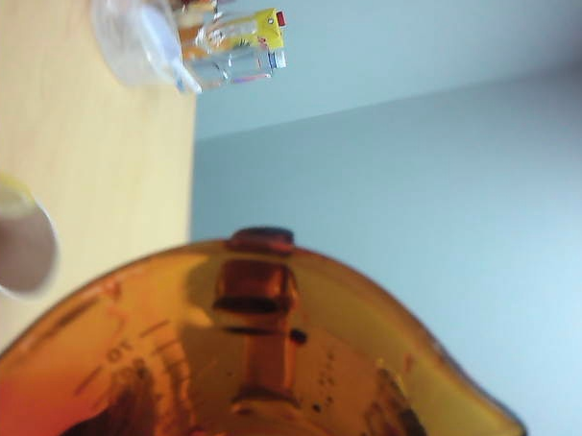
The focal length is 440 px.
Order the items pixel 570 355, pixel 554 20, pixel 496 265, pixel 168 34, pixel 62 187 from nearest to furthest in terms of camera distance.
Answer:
pixel 62 187, pixel 168 34, pixel 570 355, pixel 496 265, pixel 554 20

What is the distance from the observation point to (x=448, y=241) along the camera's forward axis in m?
1.986

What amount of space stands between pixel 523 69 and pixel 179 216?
233.6 centimetres

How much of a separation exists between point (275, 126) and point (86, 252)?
2.197m

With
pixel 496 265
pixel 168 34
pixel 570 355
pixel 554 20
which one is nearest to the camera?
pixel 168 34

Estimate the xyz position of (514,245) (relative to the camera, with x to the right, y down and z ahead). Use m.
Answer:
(0.980, 0.120, 1.905)

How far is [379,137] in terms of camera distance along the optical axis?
7.926 feet

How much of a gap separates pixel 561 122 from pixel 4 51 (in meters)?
2.443

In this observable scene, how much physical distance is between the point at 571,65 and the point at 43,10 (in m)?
2.712

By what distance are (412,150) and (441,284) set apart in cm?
78.5

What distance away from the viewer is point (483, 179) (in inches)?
83.66

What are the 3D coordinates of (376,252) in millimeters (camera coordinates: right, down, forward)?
(402, 160, 2033)

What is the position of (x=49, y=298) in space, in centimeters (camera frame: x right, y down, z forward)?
(-24.3, 8.1, 44.9)

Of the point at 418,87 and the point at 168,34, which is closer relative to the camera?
the point at 168,34

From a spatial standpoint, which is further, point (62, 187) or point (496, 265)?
point (496, 265)

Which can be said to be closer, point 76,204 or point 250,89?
point 76,204

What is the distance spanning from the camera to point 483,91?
2.422 m

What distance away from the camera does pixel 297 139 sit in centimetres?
254.2

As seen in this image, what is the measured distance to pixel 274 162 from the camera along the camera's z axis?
2.482m

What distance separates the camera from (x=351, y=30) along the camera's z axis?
7.118ft

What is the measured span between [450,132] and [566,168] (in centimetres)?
57.2

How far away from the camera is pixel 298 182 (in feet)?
7.752

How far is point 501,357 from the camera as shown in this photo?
1672 millimetres
